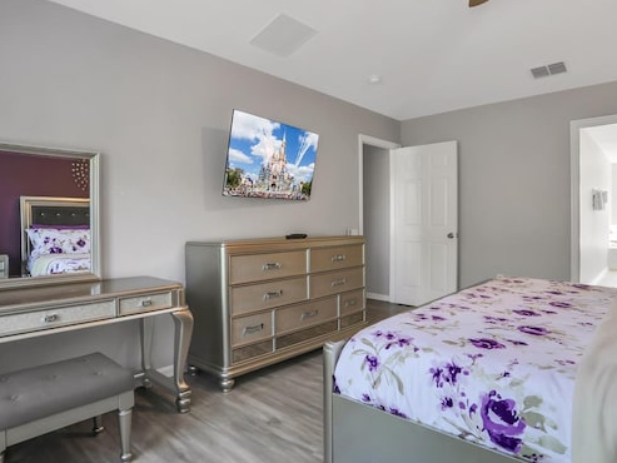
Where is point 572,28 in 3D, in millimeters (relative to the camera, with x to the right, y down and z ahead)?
(2277, -1757, 3335)

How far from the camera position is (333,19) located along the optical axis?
3.12 metres

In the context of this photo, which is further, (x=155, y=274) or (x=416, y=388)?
(x=155, y=274)

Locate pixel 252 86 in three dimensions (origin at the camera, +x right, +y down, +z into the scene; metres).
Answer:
(-0.52, -1.33, 3.51)

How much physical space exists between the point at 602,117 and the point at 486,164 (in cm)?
118

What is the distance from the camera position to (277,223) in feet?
12.5

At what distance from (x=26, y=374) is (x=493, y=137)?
16.1ft

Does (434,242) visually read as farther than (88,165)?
Yes

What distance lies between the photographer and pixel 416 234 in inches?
205

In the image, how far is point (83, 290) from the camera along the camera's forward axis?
2.14m

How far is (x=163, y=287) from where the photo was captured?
2.31 meters

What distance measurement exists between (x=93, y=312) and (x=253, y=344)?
1197 millimetres

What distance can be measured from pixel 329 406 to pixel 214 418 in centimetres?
106

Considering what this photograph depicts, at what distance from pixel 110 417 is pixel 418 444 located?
193 centimetres

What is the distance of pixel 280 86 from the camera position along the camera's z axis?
12.4 ft

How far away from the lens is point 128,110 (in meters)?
2.69

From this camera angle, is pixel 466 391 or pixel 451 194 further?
pixel 451 194

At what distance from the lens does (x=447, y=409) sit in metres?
1.32

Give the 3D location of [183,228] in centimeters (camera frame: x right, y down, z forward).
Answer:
(-98, -3, 302)

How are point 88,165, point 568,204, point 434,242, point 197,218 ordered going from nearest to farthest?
point 88,165
point 197,218
point 568,204
point 434,242

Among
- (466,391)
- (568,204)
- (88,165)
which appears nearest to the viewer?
(466,391)

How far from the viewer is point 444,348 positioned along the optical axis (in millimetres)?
1405

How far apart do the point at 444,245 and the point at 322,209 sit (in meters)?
1.76
